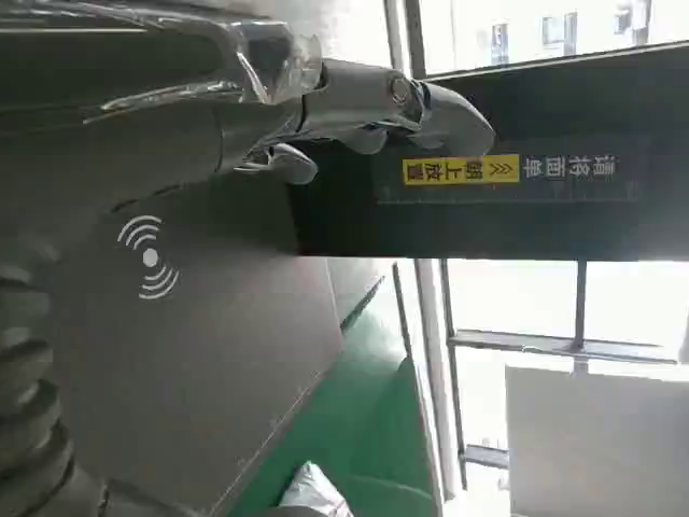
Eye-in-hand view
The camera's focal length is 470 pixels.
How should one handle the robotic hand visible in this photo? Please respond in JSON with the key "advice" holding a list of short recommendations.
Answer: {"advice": ["Ensure the robot is powered down before touching the hand.", "Avoid forcing or bending the fingers.", "Keep one's own fingers clear of the joints."]}
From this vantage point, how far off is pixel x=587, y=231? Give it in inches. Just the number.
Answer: 13.5
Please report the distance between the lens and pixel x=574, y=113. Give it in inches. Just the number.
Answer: 12.5
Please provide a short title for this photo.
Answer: Robotic Hand Beside a Labelled Panel
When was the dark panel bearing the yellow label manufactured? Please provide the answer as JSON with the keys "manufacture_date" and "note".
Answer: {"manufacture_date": null, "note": "The photo does not show when the panel was manufactured, so this cannot be determined."}
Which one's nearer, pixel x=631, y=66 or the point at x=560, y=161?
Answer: pixel x=631, y=66
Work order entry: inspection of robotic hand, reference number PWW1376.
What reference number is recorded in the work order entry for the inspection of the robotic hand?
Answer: The recorded reference number is PWW1376.
